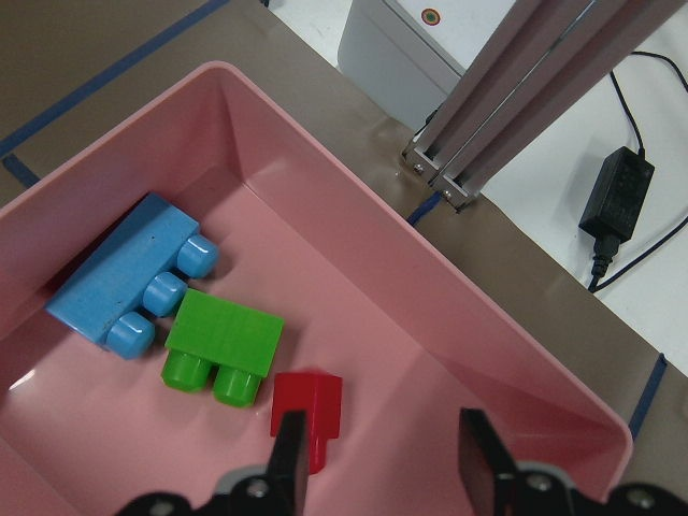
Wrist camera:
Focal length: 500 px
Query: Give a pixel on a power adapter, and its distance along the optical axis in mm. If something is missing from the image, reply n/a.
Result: [614, 192], 530 mm
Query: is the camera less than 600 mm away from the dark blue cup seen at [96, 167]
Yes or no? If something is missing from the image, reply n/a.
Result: n/a
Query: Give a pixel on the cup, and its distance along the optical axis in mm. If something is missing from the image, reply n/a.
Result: n/a
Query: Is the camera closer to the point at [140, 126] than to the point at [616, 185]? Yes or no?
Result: yes
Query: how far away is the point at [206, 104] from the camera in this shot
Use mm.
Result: 306 mm
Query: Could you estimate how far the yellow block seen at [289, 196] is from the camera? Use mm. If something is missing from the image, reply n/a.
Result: n/a
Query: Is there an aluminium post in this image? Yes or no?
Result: yes
